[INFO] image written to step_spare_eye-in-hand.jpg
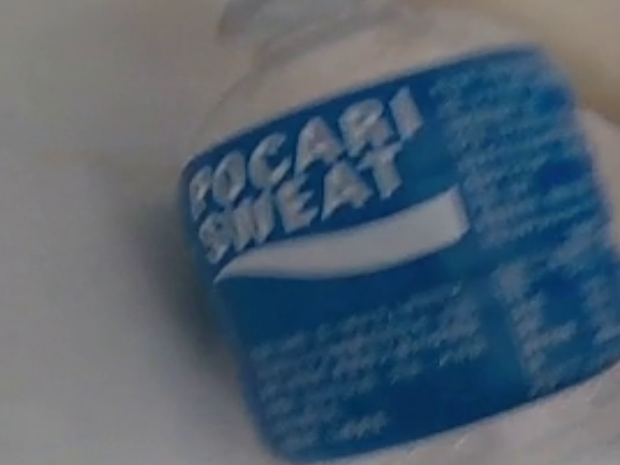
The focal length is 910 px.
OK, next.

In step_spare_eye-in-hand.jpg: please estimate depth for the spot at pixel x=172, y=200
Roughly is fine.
~6 inches

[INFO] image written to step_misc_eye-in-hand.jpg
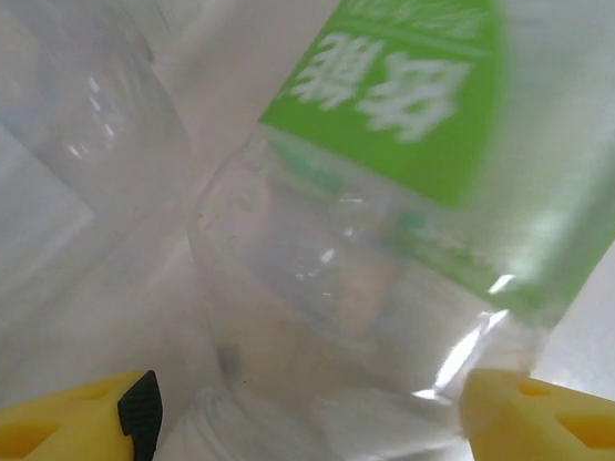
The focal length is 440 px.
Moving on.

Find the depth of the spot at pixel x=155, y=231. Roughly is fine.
~4 inches

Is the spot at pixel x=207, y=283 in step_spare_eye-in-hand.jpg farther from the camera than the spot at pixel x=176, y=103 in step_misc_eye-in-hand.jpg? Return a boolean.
true

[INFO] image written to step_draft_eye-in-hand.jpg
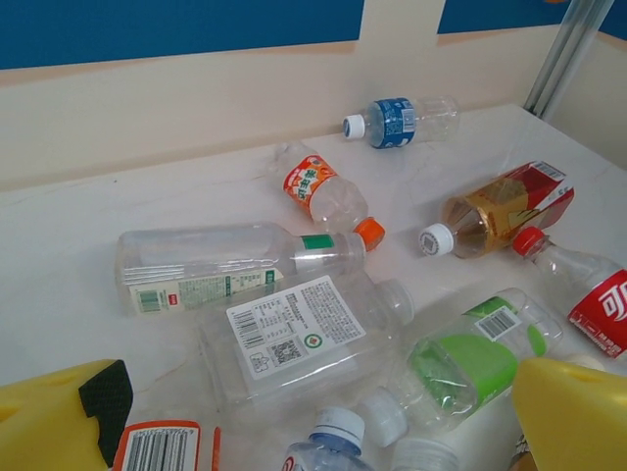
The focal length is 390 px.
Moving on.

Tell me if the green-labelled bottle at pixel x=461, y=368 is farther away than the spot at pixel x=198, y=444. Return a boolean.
true

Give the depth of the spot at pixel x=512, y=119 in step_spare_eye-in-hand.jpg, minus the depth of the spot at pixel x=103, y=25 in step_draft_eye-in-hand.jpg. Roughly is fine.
-10 inches

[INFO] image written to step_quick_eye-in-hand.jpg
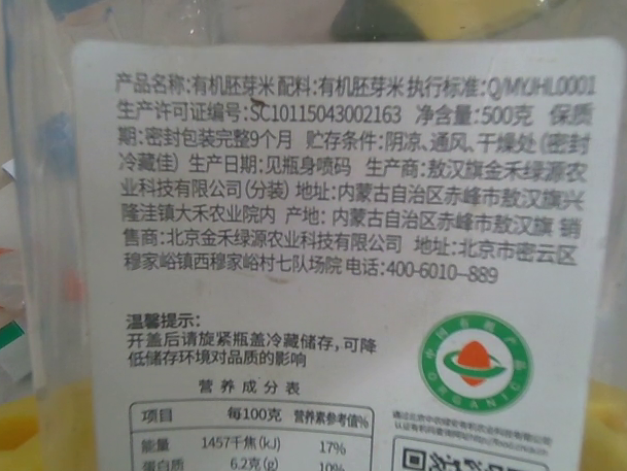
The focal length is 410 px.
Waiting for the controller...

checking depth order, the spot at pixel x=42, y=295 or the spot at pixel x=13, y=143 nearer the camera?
the spot at pixel x=42, y=295

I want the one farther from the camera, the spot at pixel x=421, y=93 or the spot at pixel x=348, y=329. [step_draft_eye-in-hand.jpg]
the spot at pixel x=421, y=93

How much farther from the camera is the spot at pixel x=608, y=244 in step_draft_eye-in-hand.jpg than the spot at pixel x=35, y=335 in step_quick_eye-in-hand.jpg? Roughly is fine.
4 inches

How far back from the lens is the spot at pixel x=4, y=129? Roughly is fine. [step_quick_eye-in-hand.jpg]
~18 inches

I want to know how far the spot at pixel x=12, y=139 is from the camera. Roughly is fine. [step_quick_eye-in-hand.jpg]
~18 inches

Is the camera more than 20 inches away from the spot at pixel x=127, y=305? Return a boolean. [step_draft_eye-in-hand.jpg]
false

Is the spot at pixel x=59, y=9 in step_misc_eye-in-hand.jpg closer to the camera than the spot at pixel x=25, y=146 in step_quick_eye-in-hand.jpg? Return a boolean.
true

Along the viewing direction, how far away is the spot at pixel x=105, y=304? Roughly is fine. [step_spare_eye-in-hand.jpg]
~6 inches

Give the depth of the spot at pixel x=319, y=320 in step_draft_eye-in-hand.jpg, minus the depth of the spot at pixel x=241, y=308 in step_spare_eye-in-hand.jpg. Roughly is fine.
6 inches

